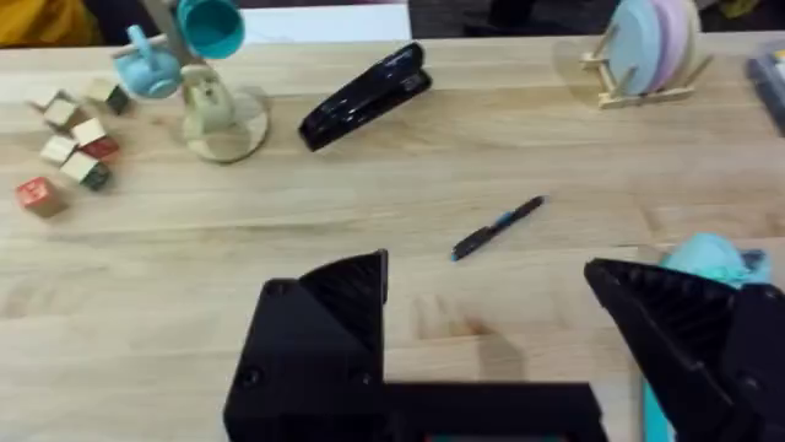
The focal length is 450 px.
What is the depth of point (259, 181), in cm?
52.5
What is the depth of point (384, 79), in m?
0.531
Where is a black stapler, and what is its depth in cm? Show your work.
Location: (390, 84)
Edges: (301, 132), (422, 64)
Size in pixels = sqrt((422 - 301)^2 + (132 - 64)^2) = 139 px
True size: about 16.6 cm
Depth = focal length * true size / size in pixels = 450 * 16.6 / 139 = 53.7 cm
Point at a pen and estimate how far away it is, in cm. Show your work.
Location: (483, 235)
Edges: (451, 257), (541, 197)
Size in pixels = sqrt((541 - 451)^2 + (257 - 197)^2) = 108 px
True size: about 12.8 cm
Depth = focal length * true size / size in pixels = 450 * 12.8 / 108 = 53.3 cm
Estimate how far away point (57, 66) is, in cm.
58.6
